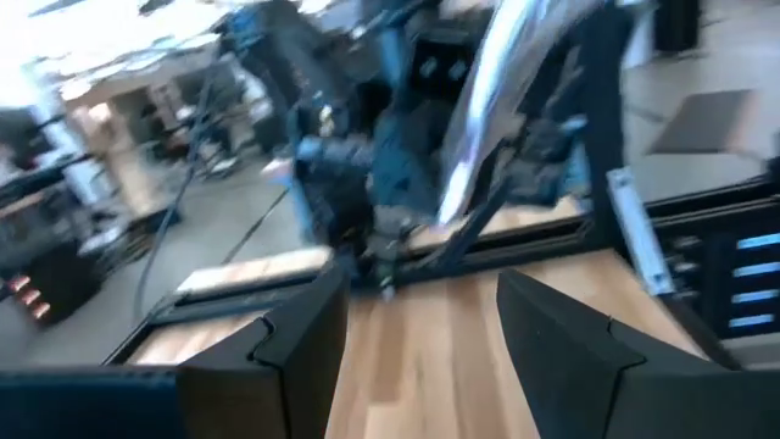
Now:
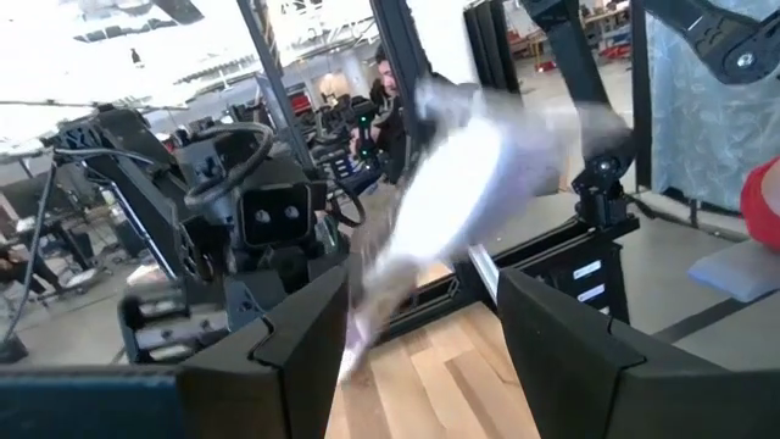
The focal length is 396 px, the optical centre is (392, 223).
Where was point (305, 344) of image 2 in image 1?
on the gripper
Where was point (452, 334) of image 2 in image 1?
[573, 276]
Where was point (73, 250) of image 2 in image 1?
[222, 138]
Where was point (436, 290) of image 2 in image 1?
[564, 229]
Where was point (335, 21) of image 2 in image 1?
out of view
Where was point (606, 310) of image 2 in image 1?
[769, 292]
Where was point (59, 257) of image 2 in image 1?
[210, 144]
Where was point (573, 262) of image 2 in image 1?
[740, 230]
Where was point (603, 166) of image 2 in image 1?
out of view
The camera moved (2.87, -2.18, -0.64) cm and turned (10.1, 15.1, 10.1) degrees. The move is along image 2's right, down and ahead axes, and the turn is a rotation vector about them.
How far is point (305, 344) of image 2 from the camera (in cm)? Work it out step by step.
Match in image 1: it moves with the camera, so can't triangulate
Depth ~ 6.6 cm
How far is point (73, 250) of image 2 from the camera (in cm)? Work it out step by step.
Match in image 1: (222, 138)
Lens distortion: small
Corrected for the turn = (222, 138) rotated by (-10.1, -15.1, -10.1) degrees = (75, 247)
Disparity in y = 247 - 250 = -3 px, too small to triangulate
Depth ~ 413.6 cm
